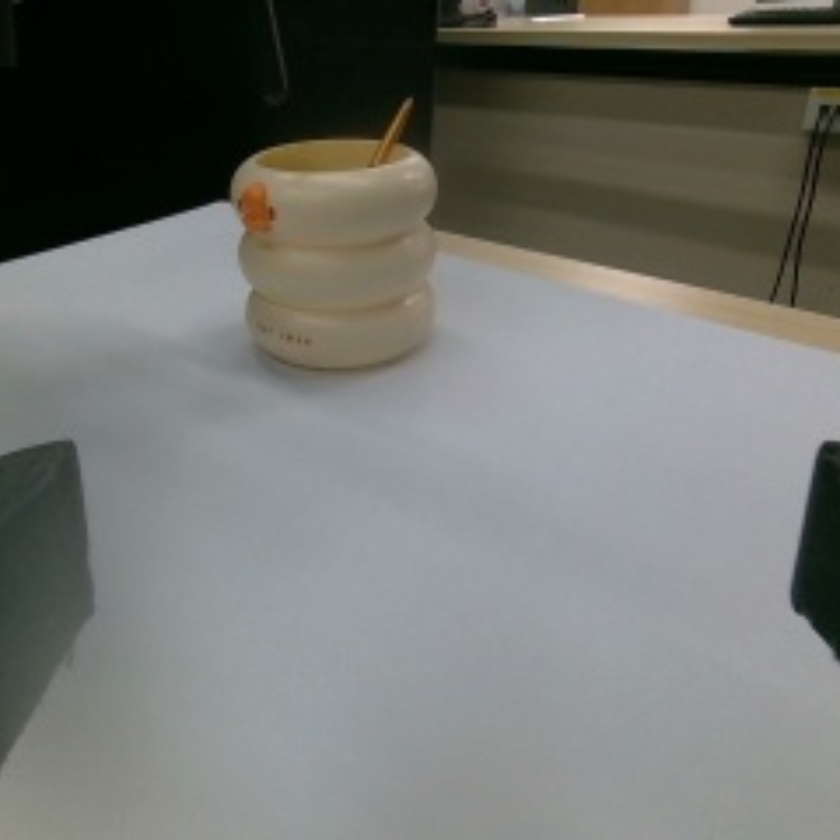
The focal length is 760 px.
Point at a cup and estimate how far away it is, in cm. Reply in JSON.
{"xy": [334, 253], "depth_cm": 35.5}
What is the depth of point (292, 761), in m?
0.196
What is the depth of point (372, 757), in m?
0.197
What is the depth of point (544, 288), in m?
0.475
